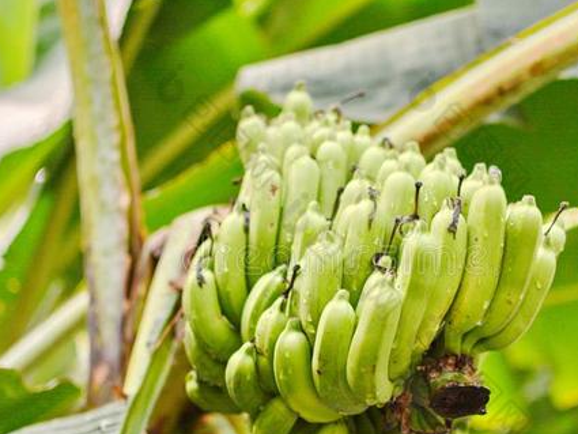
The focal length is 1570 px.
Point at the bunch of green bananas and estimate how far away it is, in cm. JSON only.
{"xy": [358, 298], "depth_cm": 105.9}
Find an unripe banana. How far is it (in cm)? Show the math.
Pixel: (479, 263)
Edge pixels: (457, 353), (498, 177)
Apparent size = sqrt((498 - 457)^2 + (353 - 177)^2) = 181 px
Actual size ≈ 12.0 cm
Distance from the camera = focal length * actual size / apparent size = 1570 * 12.0 / 181 = 104.1 cm
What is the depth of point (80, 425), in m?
1.158
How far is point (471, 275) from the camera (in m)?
1.050
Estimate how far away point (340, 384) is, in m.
1.034
